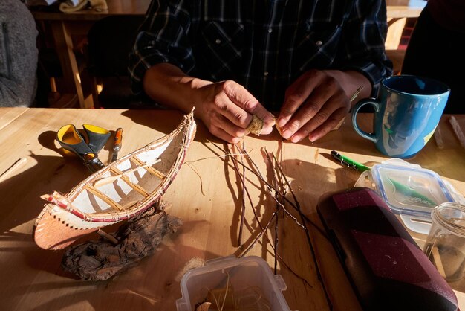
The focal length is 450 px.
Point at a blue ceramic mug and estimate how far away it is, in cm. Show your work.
Pixel: (404, 114)
Opposite edges: (373, 141), (440, 82)
Size in pixels = √((440 - 373)² + (141 - 82)²) = 89 px
True size ≈ 11.4 cm
Distance = focal length · true size / size in pixels = 450 · 11.4 / 89 = 57.6 cm
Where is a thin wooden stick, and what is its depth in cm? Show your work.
Pixel: (242, 199)
Opposite edges: (241, 246), (243, 139)
Size in pixels = √((243 - 241)² + (246 - 139)²) = 107 px
True size ≈ 11.9 cm
Distance = focal length · true size / size in pixels = 450 · 11.9 / 107 = 50.0 cm
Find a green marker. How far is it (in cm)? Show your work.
Pixel: (349, 161)
Opposite edges: (331, 153), (370, 169)
Size in pixels = √((370 - 331)² + (169 - 153)²) = 42 px
True size ≈ 5.3 cm
Distance = focal length · true size / size in pixels = 450 · 5.3 / 42 = 56.8 cm
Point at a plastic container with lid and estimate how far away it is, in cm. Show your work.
Pixel: (409, 191)
Opposite edges: (365, 171), (463, 202)
Size in pixels = √((463 - 365)² + (202 - 171)²) = 103 px
True size ≈ 11.8 cm
Distance = focal length · true size / size in pixels = 450 · 11.8 / 103 = 51.6 cm
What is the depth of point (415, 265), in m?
0.401
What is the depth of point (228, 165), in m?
0.577
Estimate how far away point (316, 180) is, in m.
0.551
